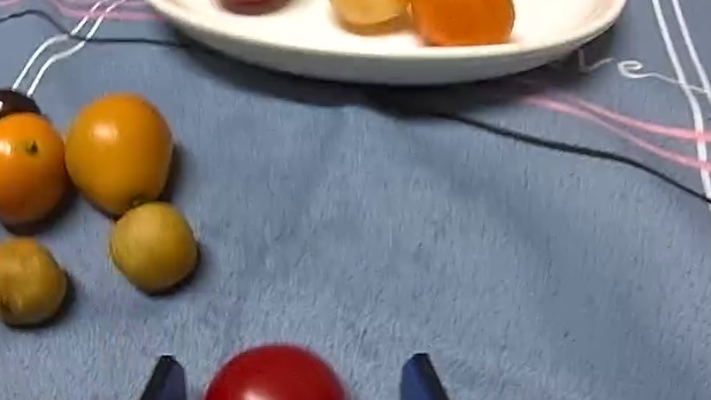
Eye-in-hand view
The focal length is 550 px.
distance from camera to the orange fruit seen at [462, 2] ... 7.5 in
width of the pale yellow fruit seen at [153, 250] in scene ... 1.0 in
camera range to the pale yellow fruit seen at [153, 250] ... 5.8 in
